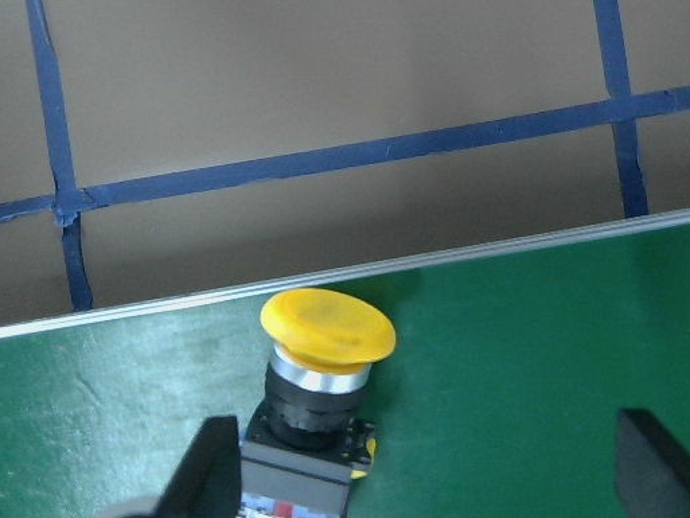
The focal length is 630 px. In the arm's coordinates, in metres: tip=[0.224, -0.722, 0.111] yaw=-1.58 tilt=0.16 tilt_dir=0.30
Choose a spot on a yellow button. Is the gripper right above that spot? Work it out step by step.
Yellow button: pixel (330, 331)
Going straight down, the gripper lands at: (420, 383)
Gap right in the image: about -0.028 m
Gap up in the image: about 0.019 m
Image right, in the arm's axes = (cos(yaw), sin(yaw)) = (cos(-1.58), sin(-1.58)) = (-0.009, -1.000)
Image up, in the arm's axes = (-sin(yaw), cos(yaw)) = (1.000, -0.009)
Move = gap right * image right + gap up * image up = -0.028 * (-0.009, -1.000) + 0.019 * (1.000, -0.009) = (0.019, 0.028) m
Target = tip + move = (0.224, -0.722) + (0.019, 0.028) = (0.243, -0.694) m
Distance to move = sqrt(0.019^2 + 0.028^2) = 0.034 m
Lined up (within 0.02 m)? 0.034 >= 0.02, so no
